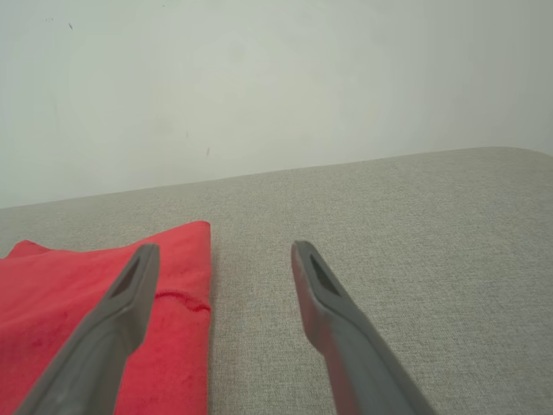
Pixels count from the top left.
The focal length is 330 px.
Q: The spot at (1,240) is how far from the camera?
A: 35.8 cm
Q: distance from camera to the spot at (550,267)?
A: 24.4 cm
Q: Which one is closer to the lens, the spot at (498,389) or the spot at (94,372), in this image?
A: the spot at (94,372)
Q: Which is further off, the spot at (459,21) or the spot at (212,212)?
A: the spot at (459,21)
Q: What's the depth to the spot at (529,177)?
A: 37.8 cm
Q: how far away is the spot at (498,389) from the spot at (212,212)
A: 27.9 cm
